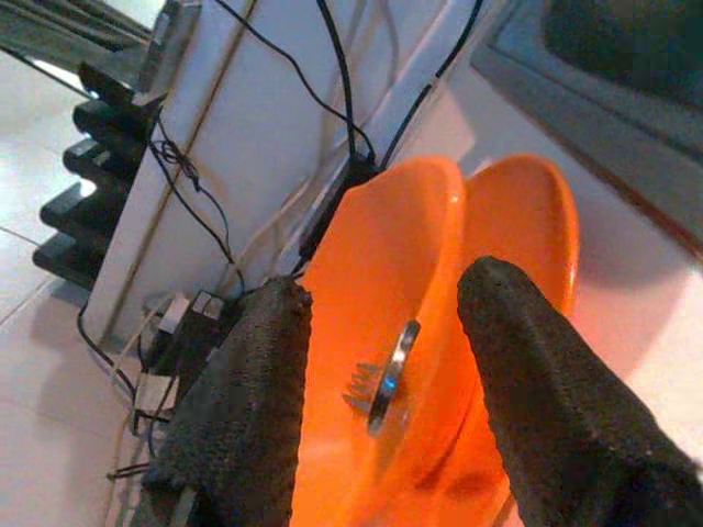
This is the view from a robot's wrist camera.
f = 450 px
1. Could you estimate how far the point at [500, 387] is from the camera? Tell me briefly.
That's 3.1 inches.
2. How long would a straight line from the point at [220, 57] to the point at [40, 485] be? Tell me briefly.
About 22.1 inches.
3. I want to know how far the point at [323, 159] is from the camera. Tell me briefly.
19.9 inches, roughly.
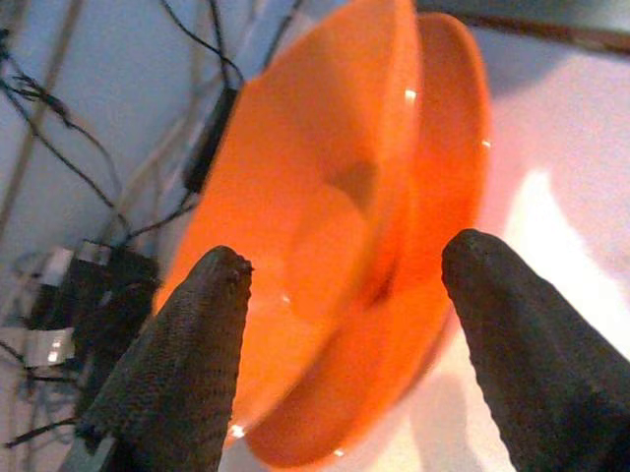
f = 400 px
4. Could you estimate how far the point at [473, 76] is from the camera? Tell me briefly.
That's 5.4 inches.
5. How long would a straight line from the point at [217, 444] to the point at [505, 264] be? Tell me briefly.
About 2.6 inches.
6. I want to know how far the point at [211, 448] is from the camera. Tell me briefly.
2.8 inches, roughly.
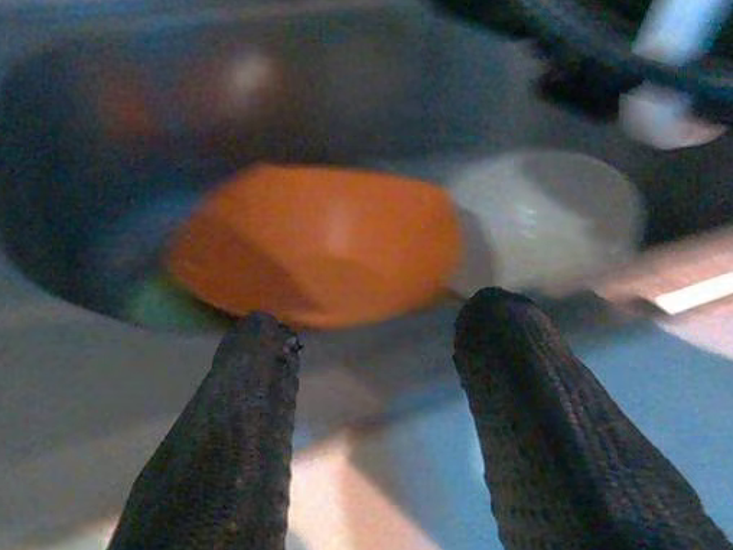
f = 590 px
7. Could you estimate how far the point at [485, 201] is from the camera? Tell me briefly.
That's 19.3 inches.
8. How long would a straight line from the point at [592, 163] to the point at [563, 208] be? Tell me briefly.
About 1.7 inches.
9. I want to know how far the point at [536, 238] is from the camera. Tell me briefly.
18.6 inches, roughly.
